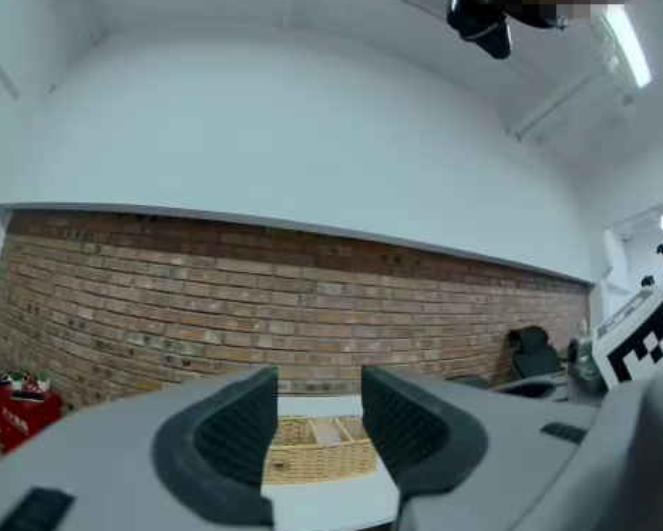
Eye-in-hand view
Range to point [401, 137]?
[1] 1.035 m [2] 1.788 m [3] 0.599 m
[1]

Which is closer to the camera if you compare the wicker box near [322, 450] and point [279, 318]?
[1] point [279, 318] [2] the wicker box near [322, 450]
[2]

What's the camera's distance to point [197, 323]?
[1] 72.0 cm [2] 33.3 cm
[1]

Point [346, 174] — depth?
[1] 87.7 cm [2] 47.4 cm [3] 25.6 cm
[1]

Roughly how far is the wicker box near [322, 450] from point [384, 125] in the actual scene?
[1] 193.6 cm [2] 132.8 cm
[2]

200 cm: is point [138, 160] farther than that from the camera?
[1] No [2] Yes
[1]

